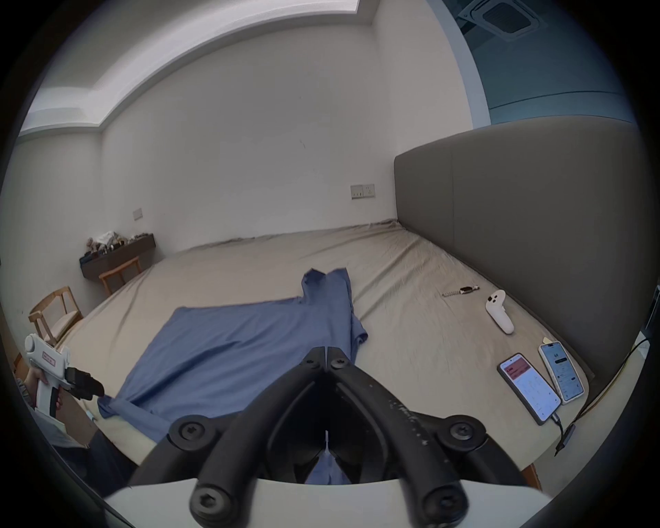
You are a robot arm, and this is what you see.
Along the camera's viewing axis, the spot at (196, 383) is 11.5 inches out.
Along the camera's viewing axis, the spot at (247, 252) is 44.2 inches out.
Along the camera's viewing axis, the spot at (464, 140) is 18.9 inches out.
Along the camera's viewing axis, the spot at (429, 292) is 20.5 inches out.
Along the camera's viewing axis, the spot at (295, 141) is 47.8 inches out.
